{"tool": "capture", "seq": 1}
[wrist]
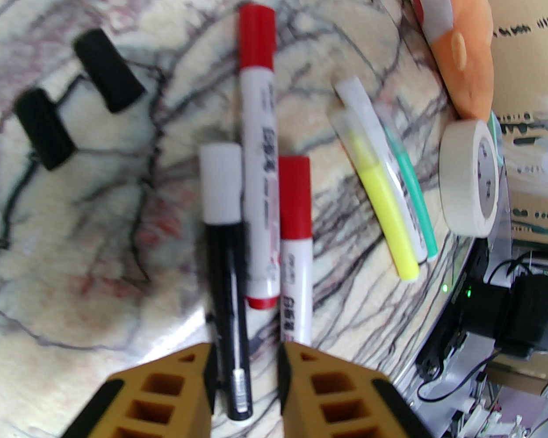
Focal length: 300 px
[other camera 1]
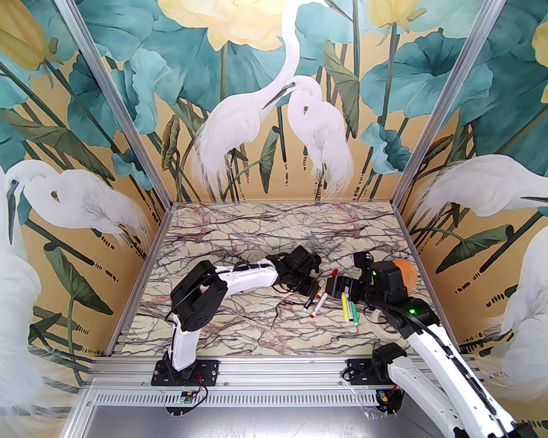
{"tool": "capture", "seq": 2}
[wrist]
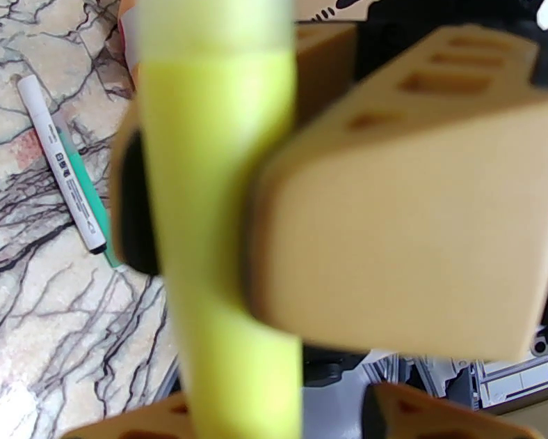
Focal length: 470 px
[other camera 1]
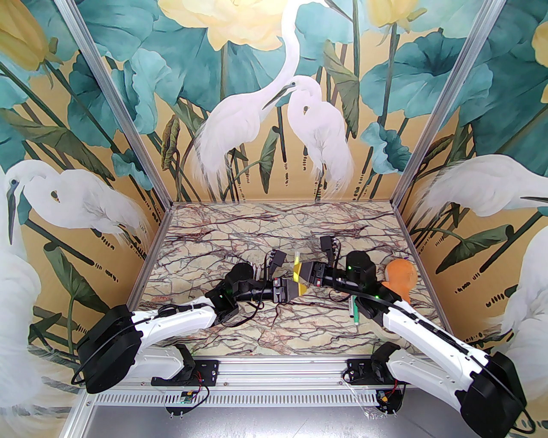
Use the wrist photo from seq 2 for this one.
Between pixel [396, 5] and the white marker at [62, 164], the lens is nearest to pixel [396, 5].
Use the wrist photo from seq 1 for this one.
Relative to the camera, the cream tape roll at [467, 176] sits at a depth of 20.4 centimeters.
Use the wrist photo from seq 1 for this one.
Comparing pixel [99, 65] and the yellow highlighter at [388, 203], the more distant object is the yellow highlighter at [388, 203].
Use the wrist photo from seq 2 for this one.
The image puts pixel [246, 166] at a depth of 3.9 centimeters.
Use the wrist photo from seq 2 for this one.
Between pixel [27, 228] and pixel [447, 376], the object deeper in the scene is pixel [447, 376].
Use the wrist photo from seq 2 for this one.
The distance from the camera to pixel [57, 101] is 34.0 centimeters.
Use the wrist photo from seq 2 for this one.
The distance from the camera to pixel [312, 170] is 3.8 centimeters.
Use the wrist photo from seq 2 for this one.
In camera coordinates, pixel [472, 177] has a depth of 4.1 centimeters.
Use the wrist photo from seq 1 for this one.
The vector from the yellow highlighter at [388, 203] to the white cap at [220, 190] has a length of 10.8 centimeters.
